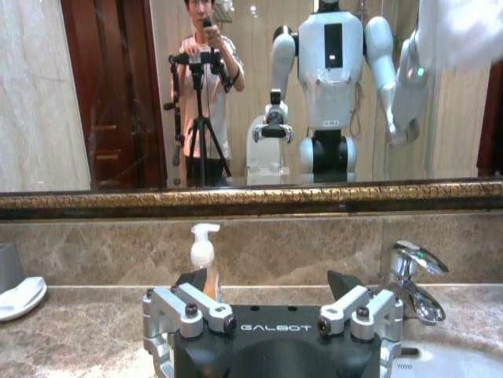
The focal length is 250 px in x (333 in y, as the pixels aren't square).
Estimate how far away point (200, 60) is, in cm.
150.4
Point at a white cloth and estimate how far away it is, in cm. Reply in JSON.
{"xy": [460, 31], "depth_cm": 46.6}
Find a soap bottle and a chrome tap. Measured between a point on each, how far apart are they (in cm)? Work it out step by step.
Soap bottle: at (201, 252), depth ≈ 45.4 cm
Chrome tap: at (409, 256), depth ≈ 42.9 cm
Gap across the image ≈ 35.8 cm
Depth gap = 45.4 - 42.9 = 2.5 cm
Total distance = √(gap across the image² + depth gap²) = √(35.8² + 2.5²) = 35.9 cm
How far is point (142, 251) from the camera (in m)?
0.58
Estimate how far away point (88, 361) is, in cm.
43.6
